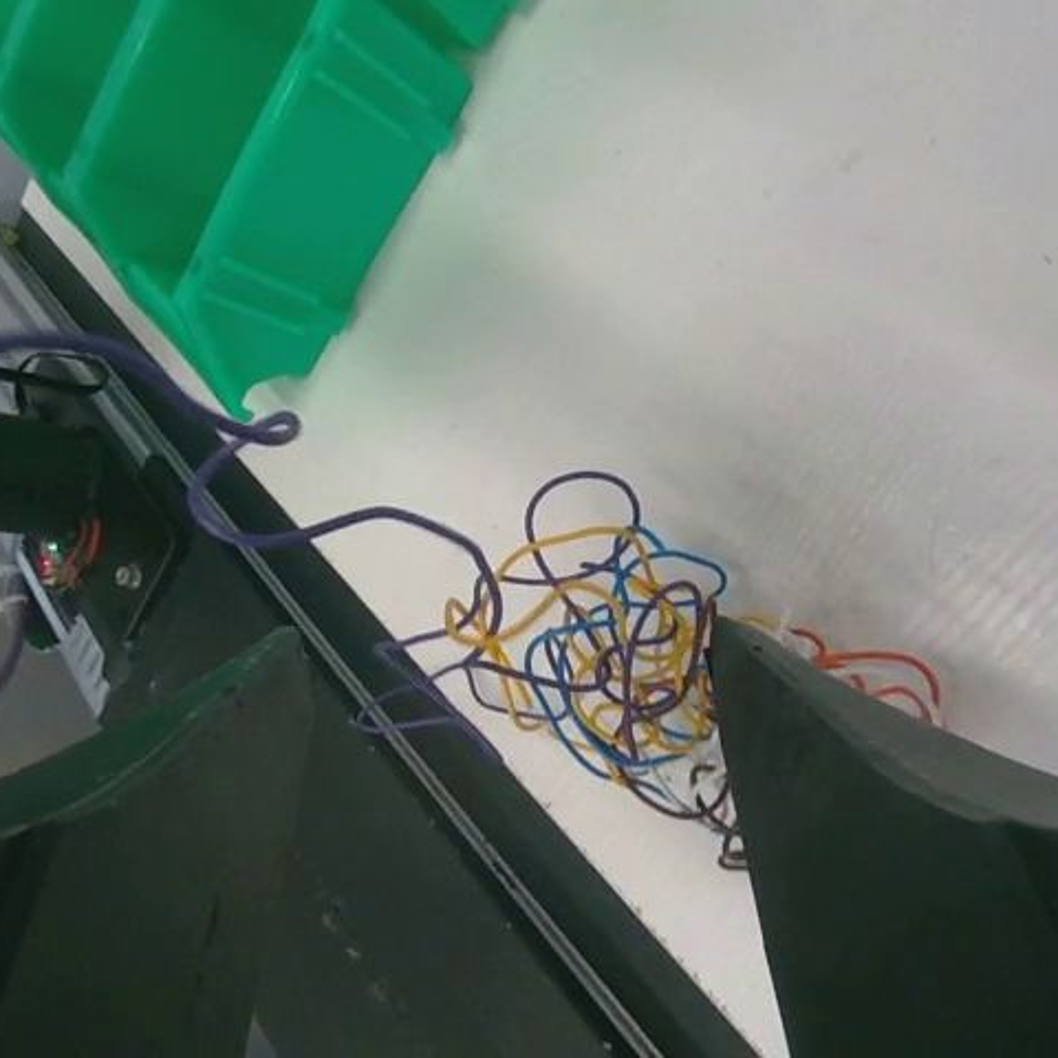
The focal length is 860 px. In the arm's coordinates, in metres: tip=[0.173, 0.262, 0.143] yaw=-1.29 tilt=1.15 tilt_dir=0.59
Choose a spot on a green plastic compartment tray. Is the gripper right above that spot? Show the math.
Green plastic compartment tray: pixel (243, 203)
Where the gripper would land: (769, 662)
Offset right in the image: about -0.157 m
Offset up in the image: about 0.164 m
Image right, in the arm's axes = (cos(yaw), sin(yaw)) = (cos(-1.29), sin(-1.29)) = (0.277, -0.961)
Image up, in the arm's axes = (-sin(yaw), cos(yaw)) = (0.961, 0.277)
Move = offset right * image right + offset up * image up = -0.157 * (0.277, -0.961) + 0.164 * (0.961, 0.277) = (0.114, 0.196) m
Target = tip + move = (0.173, 0.262) + (0.114, 0.196) = (0.287, 0.458) m
Distance to move = sqrt(0.114^2 + 0.196^2) = 0.227 m
Lined up (within 0.02 m)? 0.227 >= 0.02, so no
